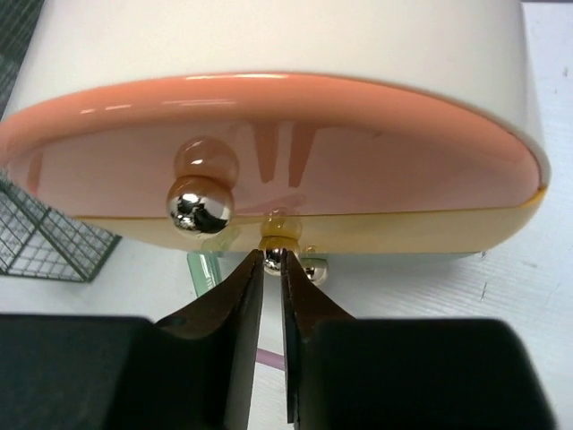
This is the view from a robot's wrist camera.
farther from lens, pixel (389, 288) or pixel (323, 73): Pixel (389, 288)
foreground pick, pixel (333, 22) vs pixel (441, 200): Pixel (333, 22)
